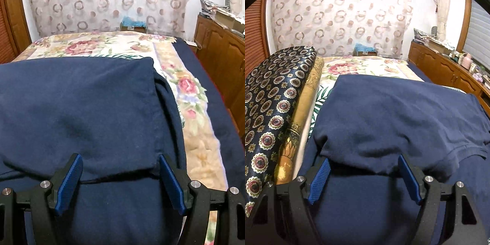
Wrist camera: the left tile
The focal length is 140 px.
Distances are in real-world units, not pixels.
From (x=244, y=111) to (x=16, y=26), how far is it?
8.442 ft

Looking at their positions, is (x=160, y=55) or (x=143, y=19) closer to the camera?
(x=160, y=55)

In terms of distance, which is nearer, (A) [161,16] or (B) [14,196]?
(B) [14,196]

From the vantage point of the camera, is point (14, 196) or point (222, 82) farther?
point (222, 82)

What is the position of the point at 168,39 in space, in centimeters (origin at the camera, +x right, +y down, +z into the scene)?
(40.7, -72.1, 107.3)

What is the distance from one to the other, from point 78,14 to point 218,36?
5.474 ft

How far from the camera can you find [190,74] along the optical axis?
712 mm

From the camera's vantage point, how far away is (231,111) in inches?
39.77

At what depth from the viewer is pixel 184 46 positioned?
3.311 feet

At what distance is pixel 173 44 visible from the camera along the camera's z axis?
1.018 metres

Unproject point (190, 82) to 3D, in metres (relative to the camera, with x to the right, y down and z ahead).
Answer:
(0.348, -0.202, 0.665)

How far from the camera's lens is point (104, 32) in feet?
3.762

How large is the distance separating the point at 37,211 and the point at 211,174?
468 millimetres

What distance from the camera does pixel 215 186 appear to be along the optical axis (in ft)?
1.137

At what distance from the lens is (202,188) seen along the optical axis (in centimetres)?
7.0

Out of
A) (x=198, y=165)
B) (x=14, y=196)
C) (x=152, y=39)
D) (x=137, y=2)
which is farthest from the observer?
(x=137, y=2)

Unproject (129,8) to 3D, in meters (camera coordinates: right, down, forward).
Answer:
(0.088, -1.389, 1.369)

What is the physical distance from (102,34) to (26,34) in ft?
4.380

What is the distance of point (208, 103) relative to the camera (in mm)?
566

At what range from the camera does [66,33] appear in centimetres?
163.1

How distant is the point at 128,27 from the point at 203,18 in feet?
3.122

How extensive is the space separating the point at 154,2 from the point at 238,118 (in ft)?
5.103

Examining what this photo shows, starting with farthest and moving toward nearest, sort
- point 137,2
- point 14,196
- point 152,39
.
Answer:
point 137,2 > point 152,39 > point 14,196
